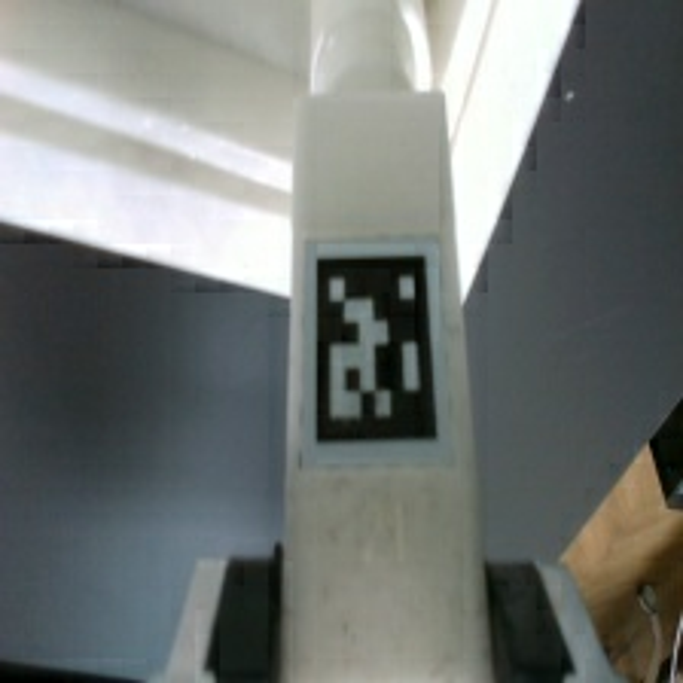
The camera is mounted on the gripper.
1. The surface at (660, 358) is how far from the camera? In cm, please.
23.4
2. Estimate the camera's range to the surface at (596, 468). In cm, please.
27.6
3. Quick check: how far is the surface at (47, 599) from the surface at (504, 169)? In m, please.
0.334
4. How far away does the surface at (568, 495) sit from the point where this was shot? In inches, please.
11.4
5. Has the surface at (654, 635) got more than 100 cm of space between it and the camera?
yes
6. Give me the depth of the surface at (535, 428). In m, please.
0.256
